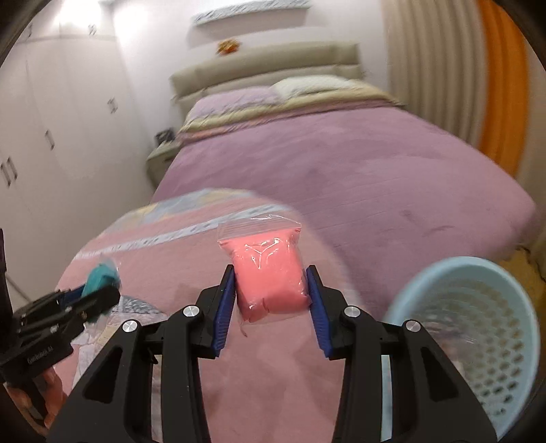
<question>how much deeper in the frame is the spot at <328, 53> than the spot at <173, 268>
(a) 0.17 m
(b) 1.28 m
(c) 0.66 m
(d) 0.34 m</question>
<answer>(b)</answer>
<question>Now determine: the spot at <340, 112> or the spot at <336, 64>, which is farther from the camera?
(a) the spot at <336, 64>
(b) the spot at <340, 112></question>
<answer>(a)</answer>
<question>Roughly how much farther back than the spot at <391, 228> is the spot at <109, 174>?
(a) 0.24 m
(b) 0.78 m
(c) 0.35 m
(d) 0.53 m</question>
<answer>(b)</answer>
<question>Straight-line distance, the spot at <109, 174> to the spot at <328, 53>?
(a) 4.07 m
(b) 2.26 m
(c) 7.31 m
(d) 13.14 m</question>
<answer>(b)</answer>
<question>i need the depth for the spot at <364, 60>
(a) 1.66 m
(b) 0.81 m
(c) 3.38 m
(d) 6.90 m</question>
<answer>(a)</answer>
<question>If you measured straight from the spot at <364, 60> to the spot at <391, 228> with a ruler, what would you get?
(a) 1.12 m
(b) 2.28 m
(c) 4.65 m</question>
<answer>(b)</answer>
